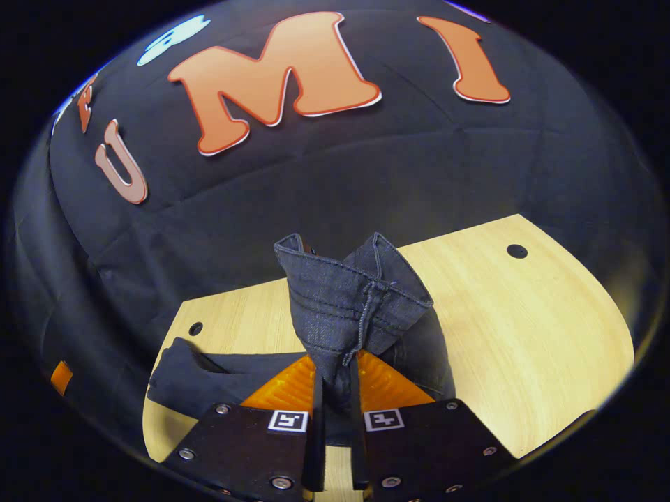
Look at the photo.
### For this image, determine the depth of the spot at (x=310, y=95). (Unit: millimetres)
301

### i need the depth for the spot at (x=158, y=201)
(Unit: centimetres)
43.2

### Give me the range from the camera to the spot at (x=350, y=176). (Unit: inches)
16.7

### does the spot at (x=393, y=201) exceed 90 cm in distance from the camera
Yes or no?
no

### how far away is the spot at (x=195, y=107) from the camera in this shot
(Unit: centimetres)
28.7

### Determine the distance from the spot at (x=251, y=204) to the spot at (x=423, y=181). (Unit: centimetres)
37.7

